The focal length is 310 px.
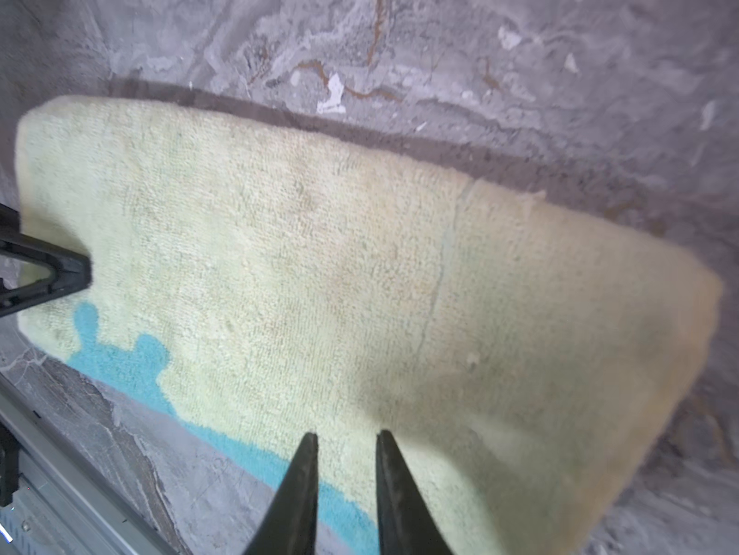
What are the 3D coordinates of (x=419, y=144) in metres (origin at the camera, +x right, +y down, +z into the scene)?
(0.017, -0.044, 0.109)

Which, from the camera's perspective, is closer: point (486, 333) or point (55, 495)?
point (486, 333)

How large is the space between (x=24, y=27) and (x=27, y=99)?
0.130ft

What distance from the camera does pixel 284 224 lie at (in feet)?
0.362

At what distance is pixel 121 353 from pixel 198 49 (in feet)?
0.458

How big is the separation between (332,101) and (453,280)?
7.8 cm

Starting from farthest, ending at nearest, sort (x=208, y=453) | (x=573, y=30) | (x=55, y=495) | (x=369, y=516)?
(x=55, y=495) > (x=208, y=453) > (x=369, y=516) > (x=573, y=30)

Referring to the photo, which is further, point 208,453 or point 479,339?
point 208,453

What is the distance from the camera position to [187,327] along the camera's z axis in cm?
13.1

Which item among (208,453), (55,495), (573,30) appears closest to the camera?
(573,30)

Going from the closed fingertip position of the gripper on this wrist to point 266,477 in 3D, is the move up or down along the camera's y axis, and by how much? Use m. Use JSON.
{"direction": "down", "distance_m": 0.031}

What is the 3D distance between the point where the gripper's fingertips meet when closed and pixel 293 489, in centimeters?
3.0

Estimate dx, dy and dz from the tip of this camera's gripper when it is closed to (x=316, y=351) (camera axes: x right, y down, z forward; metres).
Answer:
(-0.012, -0.024, 0.018)

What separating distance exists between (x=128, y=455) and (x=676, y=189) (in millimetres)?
299

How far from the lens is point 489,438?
9.9cm

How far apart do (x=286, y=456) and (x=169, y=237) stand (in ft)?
0.325

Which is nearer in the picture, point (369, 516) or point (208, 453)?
point (369, 516)

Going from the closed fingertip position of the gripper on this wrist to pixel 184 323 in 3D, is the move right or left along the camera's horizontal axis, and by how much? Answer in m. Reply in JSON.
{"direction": "left", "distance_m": 0.074}

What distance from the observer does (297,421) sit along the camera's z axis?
11.9 cm

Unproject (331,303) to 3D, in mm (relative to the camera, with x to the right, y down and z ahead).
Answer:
(-14, 8, 109)

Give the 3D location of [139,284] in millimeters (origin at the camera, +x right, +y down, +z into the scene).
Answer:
(-108, 3, 137)

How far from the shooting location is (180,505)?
18.5cm

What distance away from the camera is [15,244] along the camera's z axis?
12.8 centimetres

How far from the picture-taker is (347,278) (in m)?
0.106

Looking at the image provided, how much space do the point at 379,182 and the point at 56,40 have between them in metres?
0.226

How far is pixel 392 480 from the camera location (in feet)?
0.241

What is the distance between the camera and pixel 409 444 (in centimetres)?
10.5
